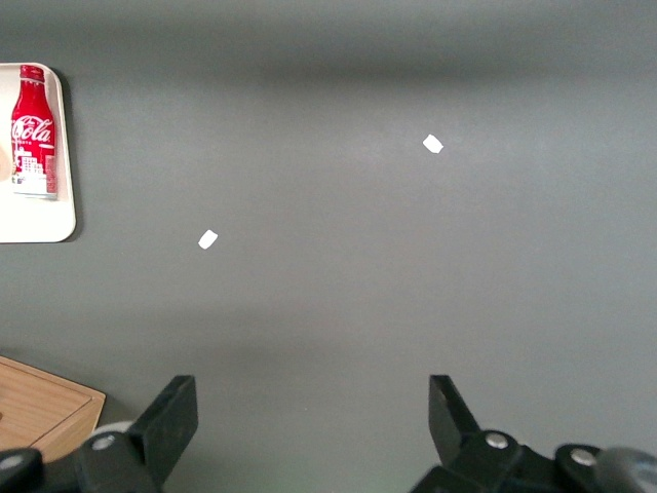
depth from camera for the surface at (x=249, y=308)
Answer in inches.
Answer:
23.8
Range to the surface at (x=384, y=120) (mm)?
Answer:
568
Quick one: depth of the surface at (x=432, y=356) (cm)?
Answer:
62.2
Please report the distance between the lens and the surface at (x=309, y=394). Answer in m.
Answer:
0.628
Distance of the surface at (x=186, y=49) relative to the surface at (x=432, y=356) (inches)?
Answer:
22.1
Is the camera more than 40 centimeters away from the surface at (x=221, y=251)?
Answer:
yes
